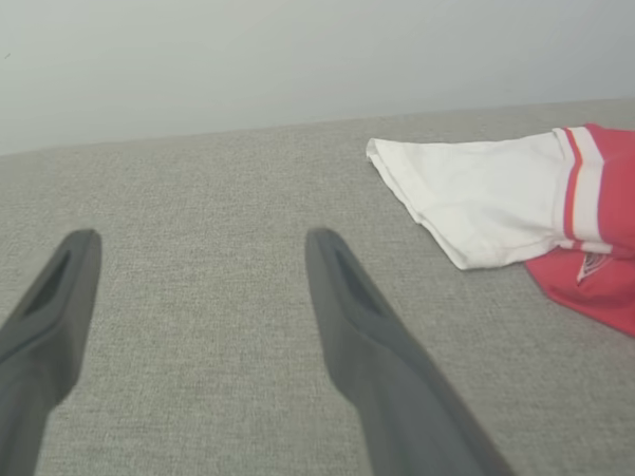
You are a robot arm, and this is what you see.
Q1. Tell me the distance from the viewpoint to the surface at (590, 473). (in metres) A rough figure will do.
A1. Around 0.19 metres.

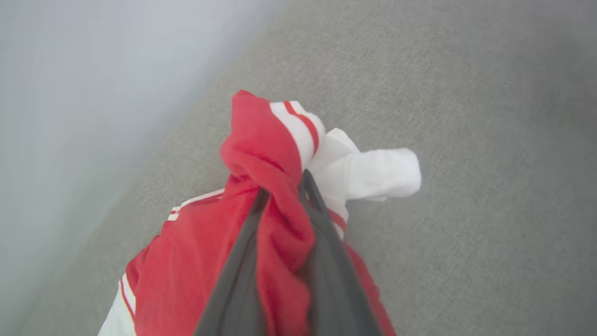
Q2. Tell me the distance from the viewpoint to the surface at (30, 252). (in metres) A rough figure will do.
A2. Around 0.38 metres.

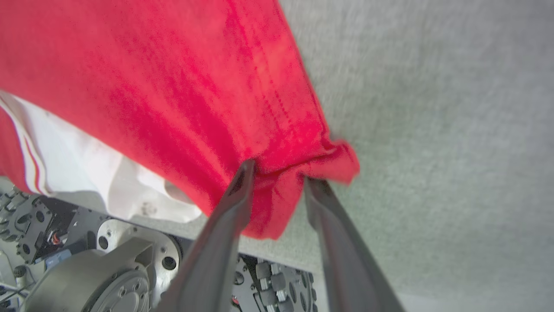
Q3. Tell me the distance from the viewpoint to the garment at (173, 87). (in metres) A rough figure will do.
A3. Around 0.11 metres.

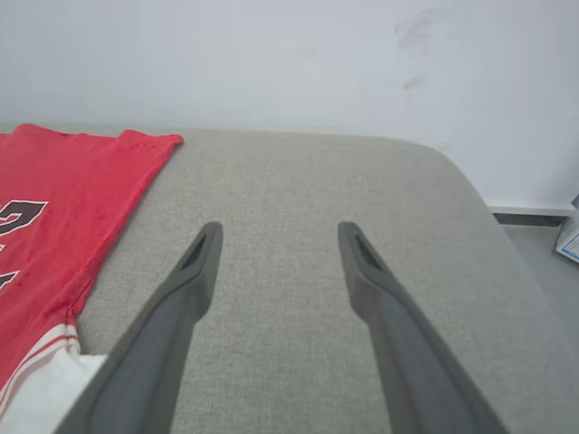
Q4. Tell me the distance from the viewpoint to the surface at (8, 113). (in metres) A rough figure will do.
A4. Around 0.62 metres.

